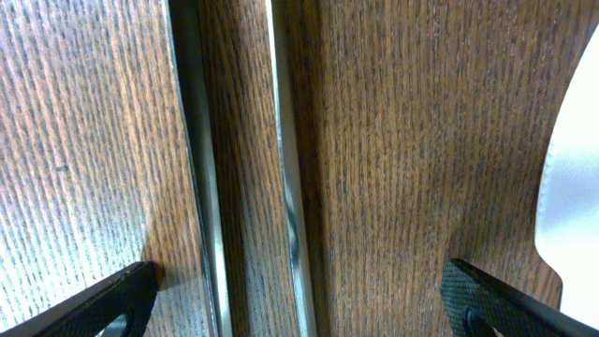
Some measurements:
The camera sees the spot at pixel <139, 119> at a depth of 82 millimeters.
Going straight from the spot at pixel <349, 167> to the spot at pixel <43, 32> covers 86 millimeters.
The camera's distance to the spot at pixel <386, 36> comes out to 78 millimeters.
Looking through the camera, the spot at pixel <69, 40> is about 75 millimeters away.
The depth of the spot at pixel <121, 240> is 93 millimeters.
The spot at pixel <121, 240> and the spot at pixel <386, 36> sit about 97 millimeters from each other.
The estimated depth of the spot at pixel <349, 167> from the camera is 88 millimeters.
